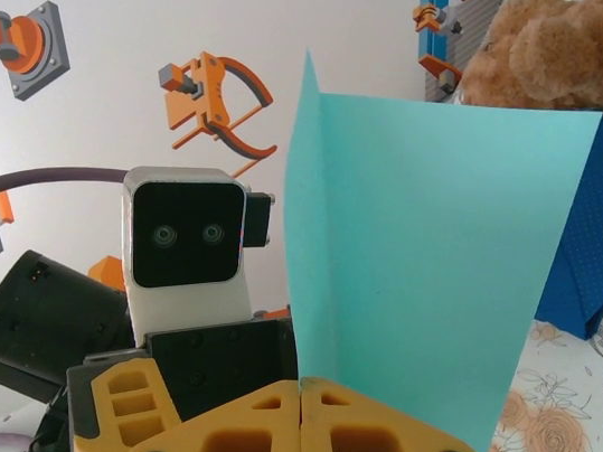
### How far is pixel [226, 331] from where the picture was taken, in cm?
17.2

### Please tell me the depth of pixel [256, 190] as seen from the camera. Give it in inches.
25.7

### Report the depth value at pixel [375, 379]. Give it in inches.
5.1

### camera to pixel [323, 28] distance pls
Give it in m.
0.621

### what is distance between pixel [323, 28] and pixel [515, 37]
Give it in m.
0.308

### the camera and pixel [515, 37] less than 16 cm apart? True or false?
False

